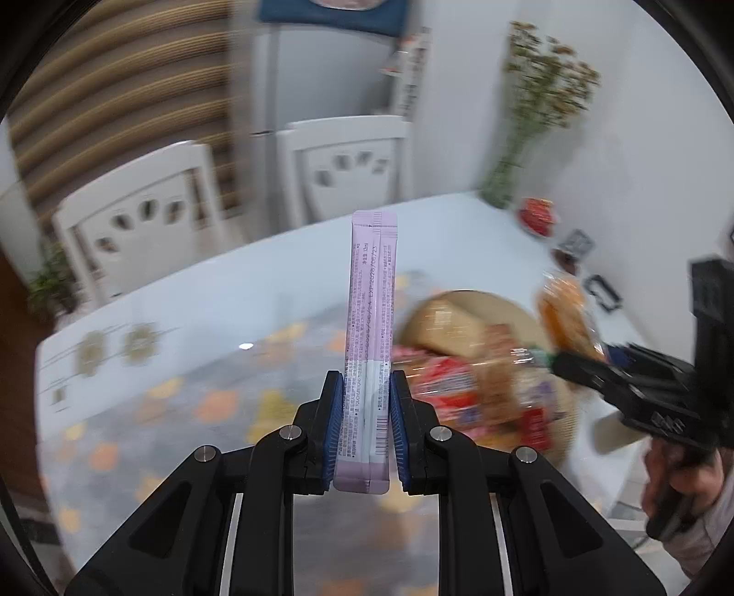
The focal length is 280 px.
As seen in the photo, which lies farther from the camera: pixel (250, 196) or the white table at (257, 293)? pixel (250, 196)
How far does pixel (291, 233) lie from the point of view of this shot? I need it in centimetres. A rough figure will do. around 51cm
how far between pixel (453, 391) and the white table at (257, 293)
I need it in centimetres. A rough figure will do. around 31cm
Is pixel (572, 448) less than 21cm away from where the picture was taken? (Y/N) N
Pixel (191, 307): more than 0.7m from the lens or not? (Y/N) N
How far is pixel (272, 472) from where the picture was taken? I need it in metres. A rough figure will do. around 0.06m
